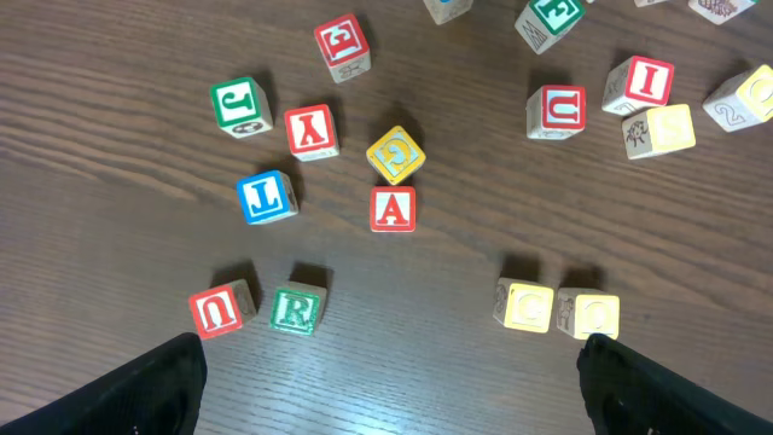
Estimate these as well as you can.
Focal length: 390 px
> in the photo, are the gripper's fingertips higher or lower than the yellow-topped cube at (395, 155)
In the photo, the gripper's fingertips appear lower than the yellow-topped cube at (395, 155).
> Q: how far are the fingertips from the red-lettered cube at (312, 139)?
It measures 19.5cm.
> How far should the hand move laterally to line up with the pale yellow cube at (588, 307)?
Looks like 13.4cm to the right.
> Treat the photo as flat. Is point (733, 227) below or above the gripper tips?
In the photo, point (733, 227) is above the gripper tips.
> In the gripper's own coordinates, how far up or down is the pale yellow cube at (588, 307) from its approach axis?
It's 9.6cm down in the gripper's frame.
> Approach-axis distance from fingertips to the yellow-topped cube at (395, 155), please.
Roughly 18.4cm.
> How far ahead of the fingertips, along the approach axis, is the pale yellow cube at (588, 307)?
Roughly 13.8cm.
